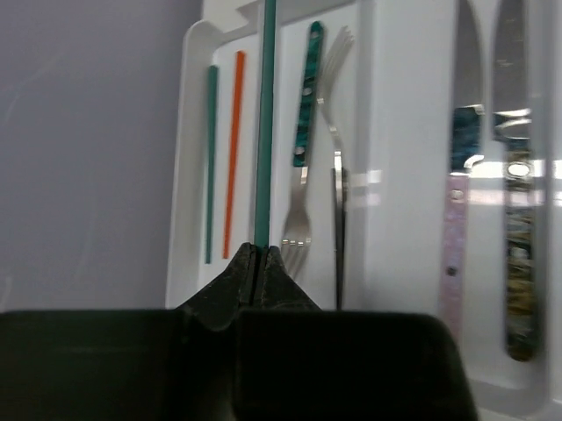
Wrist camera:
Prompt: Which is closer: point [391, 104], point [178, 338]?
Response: point [178, 338]

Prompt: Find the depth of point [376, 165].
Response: approximately 9.5in

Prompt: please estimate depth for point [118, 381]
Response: approximately 1.2in

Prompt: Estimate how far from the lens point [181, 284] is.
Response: approximately 12.2in

